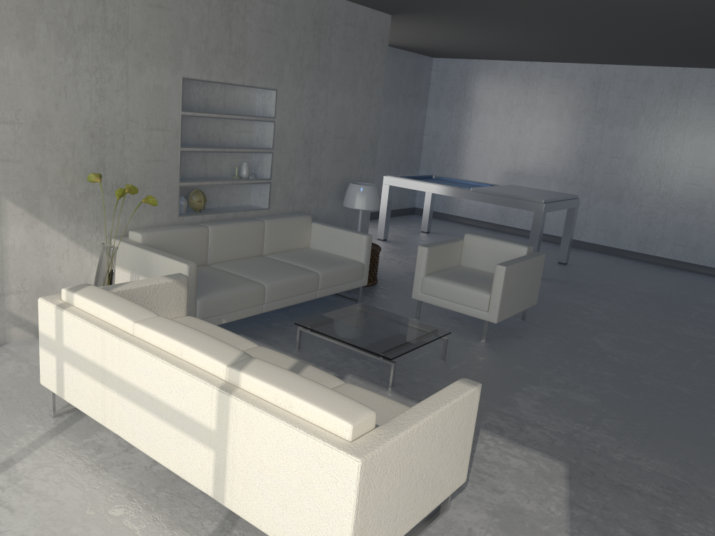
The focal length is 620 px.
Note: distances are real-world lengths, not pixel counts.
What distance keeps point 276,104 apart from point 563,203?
3648 millimetres

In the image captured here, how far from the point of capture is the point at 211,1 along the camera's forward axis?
171 inches

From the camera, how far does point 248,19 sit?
4647mm

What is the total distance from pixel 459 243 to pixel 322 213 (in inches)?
54.1

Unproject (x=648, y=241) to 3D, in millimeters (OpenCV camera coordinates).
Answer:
(3863, -348, 8225)

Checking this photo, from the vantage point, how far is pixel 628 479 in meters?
2.96

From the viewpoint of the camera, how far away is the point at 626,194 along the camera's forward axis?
8.31 metres

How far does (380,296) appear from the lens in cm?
548

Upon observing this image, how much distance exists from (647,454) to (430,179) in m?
5.46

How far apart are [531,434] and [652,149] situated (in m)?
6.07

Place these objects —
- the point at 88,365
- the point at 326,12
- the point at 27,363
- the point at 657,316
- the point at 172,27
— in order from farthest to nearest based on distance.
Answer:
1. the point at 657,316
2. the point at 326,12
3. the point at 172,27
4. the point at 27,363
5. the point at 88,365

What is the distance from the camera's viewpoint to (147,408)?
7.96 ft

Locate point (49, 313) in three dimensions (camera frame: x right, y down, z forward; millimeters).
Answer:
(-1394, 207, 2807)

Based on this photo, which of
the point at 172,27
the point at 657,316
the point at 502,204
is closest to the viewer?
the point at 172,27

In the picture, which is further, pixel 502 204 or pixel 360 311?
pixel 502 204

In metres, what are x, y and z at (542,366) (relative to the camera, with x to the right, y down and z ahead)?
(1.27, 0.68, 4.26)

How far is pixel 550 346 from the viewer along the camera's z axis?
467cm

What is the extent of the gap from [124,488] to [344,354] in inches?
72.5

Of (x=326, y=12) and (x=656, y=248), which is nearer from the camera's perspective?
(x=326, y=12)

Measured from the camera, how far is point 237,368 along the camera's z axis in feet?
7.18

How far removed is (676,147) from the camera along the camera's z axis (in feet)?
25.8

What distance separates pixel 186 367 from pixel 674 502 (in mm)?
2242

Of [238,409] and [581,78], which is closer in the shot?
[238,409]
